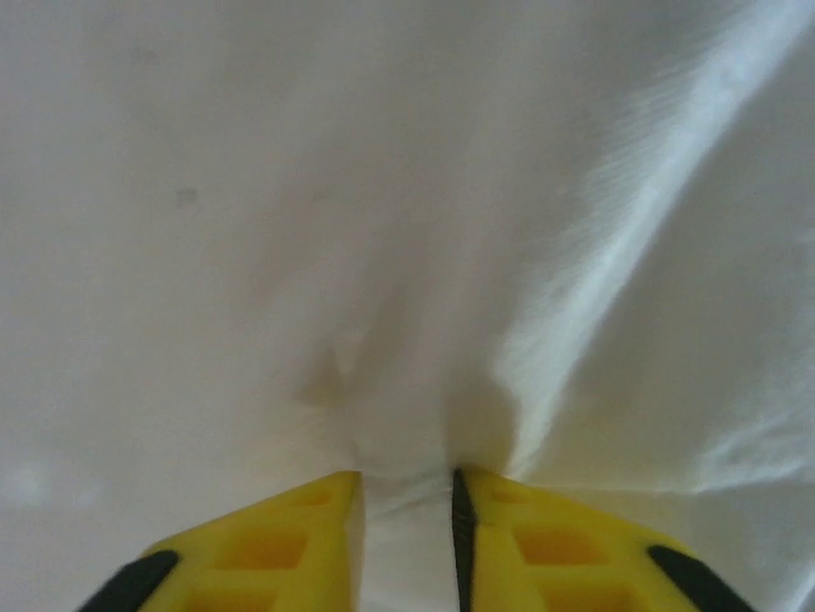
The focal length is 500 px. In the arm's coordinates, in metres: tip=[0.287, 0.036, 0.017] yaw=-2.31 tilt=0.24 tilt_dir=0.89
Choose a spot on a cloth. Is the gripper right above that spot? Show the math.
Cloth: pixel (256, 191)
Where the gripper would land: (416, 472)
Error right in the image: about -0.024 m
Error up in the image: about 0.055 m
Image right, in the arm's axes = (cos(yaw), sin(yaw)) = (cos(-2.31), sin(-2.31)) = (-0.674, -0.739)
Image up, in the arm's axes = (-sin(yaw), cos(yaw)) = (0.739, -0.674)
Move = error right * image right + error up * image up = -0.024 * (-0.674, -0.739) + 0.055 * (0.739, -0.674) = (0.057, -0.019) m
Goal = tip + move = (0.287, 0.036) + (0.057, -0.019) = (0.344, 0.017) m
Distance to move = sqrt(0.057^2 + (-0.019)^2) = 0.060 m
Lined up (within 0.02 m)? 0.060 >= 0.02, so no
